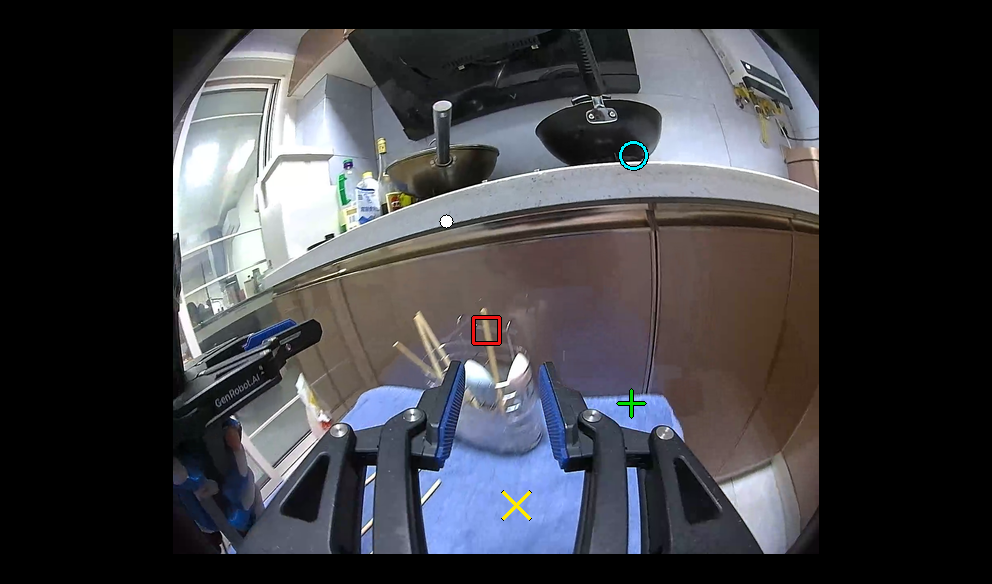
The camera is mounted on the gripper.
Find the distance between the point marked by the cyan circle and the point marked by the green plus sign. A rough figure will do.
20 inches.
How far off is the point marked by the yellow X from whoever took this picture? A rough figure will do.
9 inches.
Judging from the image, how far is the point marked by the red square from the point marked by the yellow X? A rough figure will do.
8 inches.
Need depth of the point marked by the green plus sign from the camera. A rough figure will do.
13 inches.
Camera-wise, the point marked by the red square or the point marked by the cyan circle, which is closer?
The point marked by the red square.
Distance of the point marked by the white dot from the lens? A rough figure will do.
13 inches.
